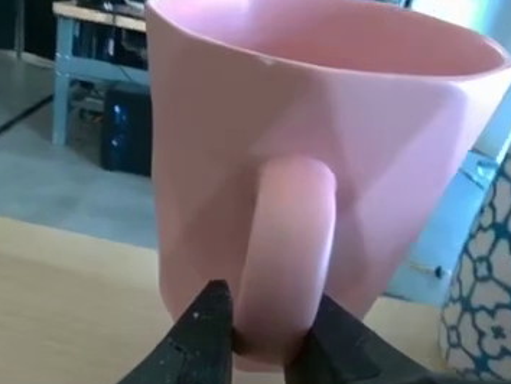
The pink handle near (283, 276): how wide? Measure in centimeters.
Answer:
1.4
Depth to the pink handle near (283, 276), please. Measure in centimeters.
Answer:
8.2
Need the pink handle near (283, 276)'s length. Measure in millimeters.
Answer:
40
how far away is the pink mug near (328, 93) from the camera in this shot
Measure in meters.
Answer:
0.086
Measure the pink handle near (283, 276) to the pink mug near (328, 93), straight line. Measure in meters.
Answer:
0.034
